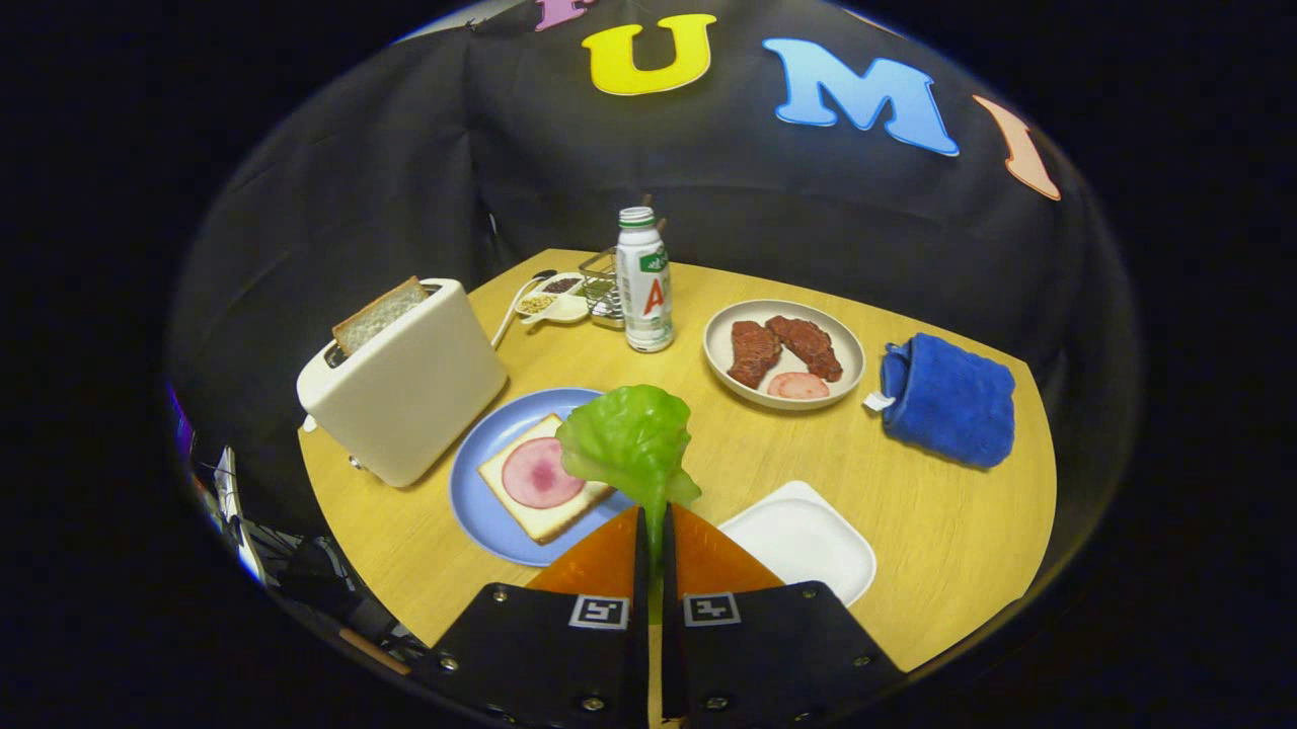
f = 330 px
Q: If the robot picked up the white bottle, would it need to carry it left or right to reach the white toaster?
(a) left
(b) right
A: (a)
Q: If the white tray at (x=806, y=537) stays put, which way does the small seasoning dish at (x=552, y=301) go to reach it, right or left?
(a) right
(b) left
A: (a)
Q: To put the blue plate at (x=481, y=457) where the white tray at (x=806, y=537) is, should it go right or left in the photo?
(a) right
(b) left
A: (a)
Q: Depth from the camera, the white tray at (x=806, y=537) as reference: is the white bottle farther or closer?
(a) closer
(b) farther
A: (b)
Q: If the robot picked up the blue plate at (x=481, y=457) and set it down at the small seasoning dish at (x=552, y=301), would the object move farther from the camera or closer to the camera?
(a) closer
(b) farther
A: (b)
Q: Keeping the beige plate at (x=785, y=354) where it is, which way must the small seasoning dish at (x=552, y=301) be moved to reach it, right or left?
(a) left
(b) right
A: (b)
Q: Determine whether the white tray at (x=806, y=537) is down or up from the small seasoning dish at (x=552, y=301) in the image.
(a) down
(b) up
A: (a)
